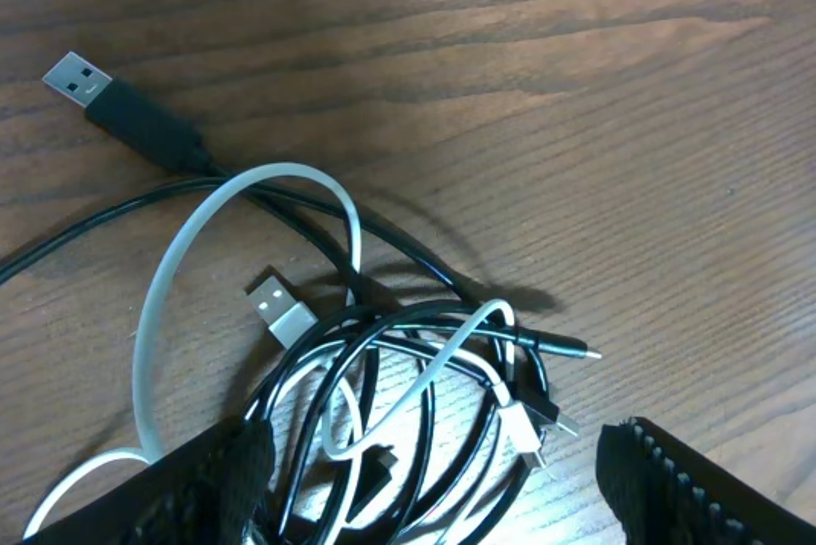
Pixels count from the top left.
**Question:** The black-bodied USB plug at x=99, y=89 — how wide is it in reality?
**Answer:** Maybe 1.4 centimeters.

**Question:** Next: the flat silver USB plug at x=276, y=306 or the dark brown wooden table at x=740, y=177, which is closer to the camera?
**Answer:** The flat silver USB plug is closer to the camera.

